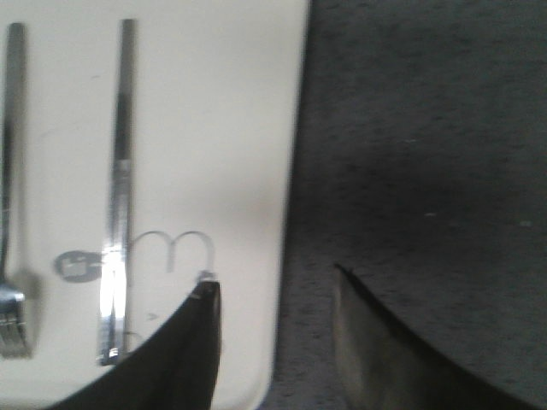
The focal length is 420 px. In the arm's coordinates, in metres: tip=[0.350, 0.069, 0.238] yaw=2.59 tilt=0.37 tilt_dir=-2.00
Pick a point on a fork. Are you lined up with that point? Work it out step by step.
Fork: at (14, 346)
Spot straight below the gripper: (290, 252)
Offset right in the picture ≈ -0.155 m
Offset up in the picture ≈ -0.048 m
Picture right, in the arm's axes = (cos(yaw), sin(yaw)) = (cos(2.59), sin(2.59)) = (-0.852, 0.524)
Picture up, in the arm's axes = (-sin(yaw), cos(yaw)) = (-0.524, -0.852)
Move = offset right × picture right + offset up × picture up = -0.155 × (-0.852, 0.524) + (-0.048) × (-0.524, -0.852) = (0.157, -0.040) m
New position = tip + move = (0.350, 0.069) + (0.157, -0.040) = (0.507, 0.029) m
Distance to move = √(0.157² + (-0.040)²) = 0.162 m
Lined up (within 0.02 m)? 0.162 ≥ 0.02, so no
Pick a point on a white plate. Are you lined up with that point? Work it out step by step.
White plate: at (219, 63)
Spot straight below the gripper: (290, 252)
Offset right in the picture ≈ -0.036 m
Offset up in the picture ≈ 0.107 m
Picture right, in the arm's axes = (cos(yaw), sin(yaw)) = (cos(2.59), sin(2.59)) = (-0.852, 0.524)
Picture up, in the arm's axes = (-sin(yaw), cos(yaw)) = (-0.524, -0.852)
Move = offset right × picture right + offset up × picture up = -0.036 × (-0.852, 0.524) + 0.107 × (-0.524, -0.852) = (-0.025, -0.110) m
New position = tip + move = (0.350, 0.069) + (-0.025, -0.110) = (0.325, -0.041) m
Distance to move = √((-0.025)² + (-0.110)²) = 0.113 m
Lined up (within 0.02 m)? 0.113 ≥ 0.02, so no
